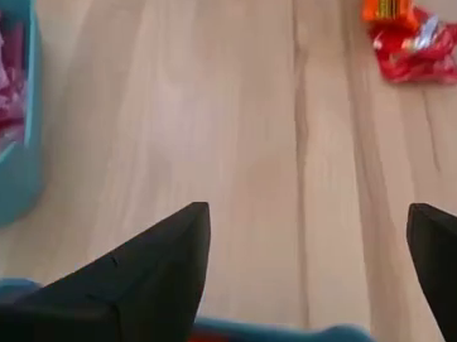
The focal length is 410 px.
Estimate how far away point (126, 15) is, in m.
0.375
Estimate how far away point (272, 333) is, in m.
0.212
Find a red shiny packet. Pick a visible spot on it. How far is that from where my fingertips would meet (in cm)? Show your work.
Where the fingertips would meet: at (318, 221), depth ≈ 11.0 cm
Red shiny packet: at (412, 52), depth ≈ 37.5 cm
Ahead = object depth - fingertip depth = 37.5 - 11.0 = 26.5 cm
Right of the fingertips ≈ 11.1 cm
Down from the fingertips ≈ -10.9 cm
Total distance = sqrt(ahead^2 + right^2 + down^2) = sqrt(26.5^2 + 11.1^2 + (-10.9)^2) = 30.7 cm
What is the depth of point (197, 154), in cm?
31.5
